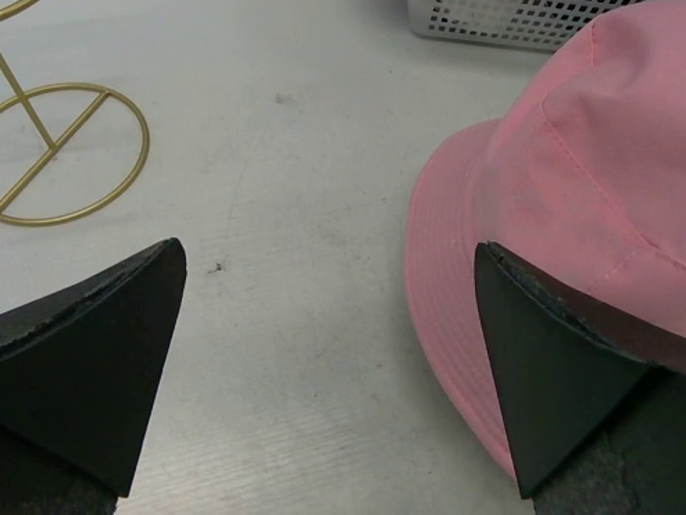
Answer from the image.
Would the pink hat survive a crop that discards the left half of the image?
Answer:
yes
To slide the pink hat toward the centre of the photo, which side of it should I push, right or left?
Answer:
right
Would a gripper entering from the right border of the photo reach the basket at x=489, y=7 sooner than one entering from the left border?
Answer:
yes
